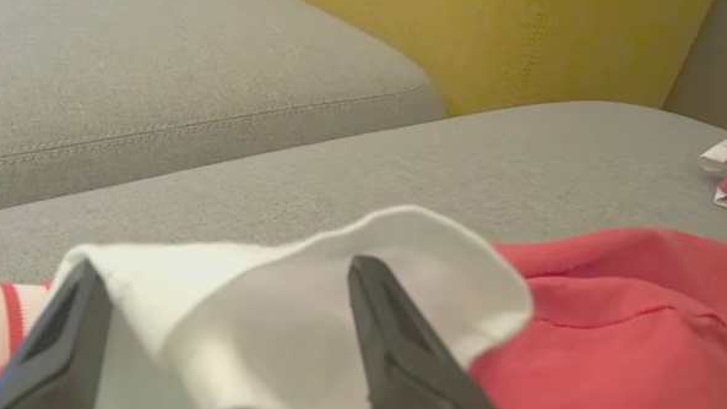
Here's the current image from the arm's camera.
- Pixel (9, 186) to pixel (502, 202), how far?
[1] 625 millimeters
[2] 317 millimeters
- 2
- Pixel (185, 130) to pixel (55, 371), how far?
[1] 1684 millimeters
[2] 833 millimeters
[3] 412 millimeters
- 3
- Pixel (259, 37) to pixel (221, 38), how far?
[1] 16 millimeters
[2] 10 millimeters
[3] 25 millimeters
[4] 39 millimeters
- 4
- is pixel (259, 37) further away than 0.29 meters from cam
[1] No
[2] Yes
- 2
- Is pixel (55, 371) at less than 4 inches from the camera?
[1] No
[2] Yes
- 2
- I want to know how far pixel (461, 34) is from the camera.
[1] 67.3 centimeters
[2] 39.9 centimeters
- 1
